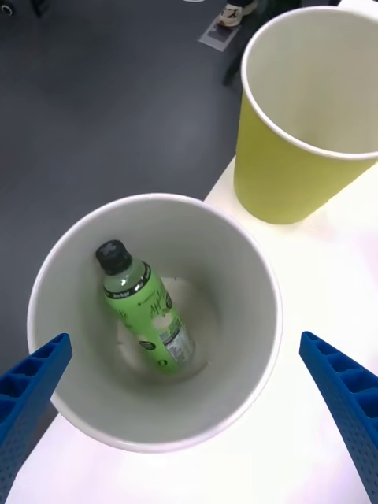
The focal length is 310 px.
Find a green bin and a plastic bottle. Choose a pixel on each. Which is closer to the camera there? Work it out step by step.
Green bin: at (276, 182), depth ≈ 38.9 cm
Plastic bottle: at (145, 319), depth ≈ 33.0 cm
Compare the depths: 33.0 < 38.9
Answer: plastic bottle
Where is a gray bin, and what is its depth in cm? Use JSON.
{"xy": [252, 378], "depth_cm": 25.2}
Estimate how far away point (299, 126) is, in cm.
49.4
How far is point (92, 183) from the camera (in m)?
1.41
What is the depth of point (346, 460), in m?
0.42
